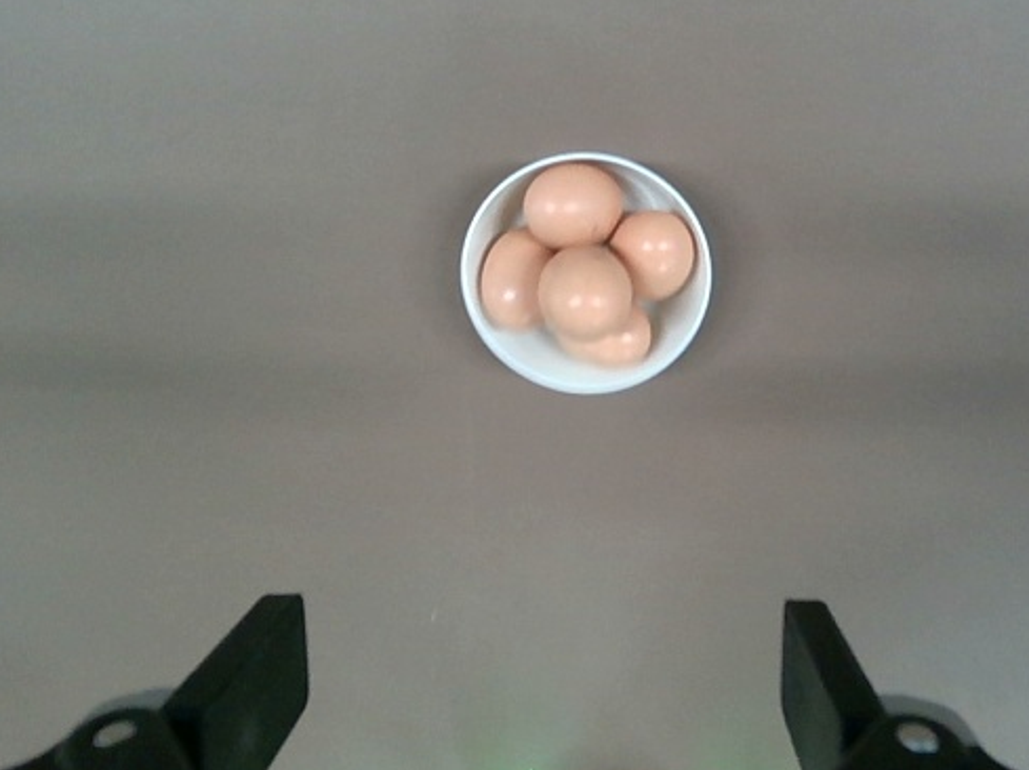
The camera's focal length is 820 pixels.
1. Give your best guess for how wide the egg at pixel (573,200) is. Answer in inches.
2
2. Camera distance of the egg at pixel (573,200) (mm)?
372
